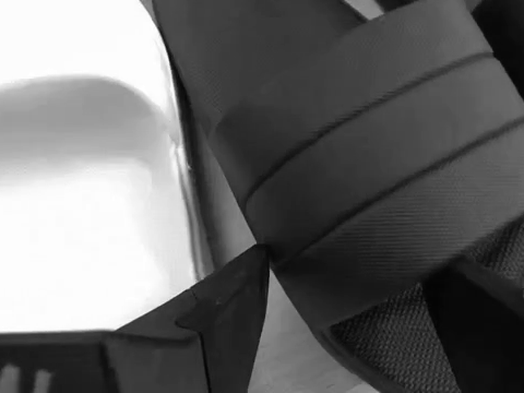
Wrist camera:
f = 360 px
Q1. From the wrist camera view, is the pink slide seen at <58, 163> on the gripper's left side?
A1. yes

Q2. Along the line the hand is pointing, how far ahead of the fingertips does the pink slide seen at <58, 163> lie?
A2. approximately 3.1 cm

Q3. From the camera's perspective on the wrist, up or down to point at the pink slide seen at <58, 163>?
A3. up

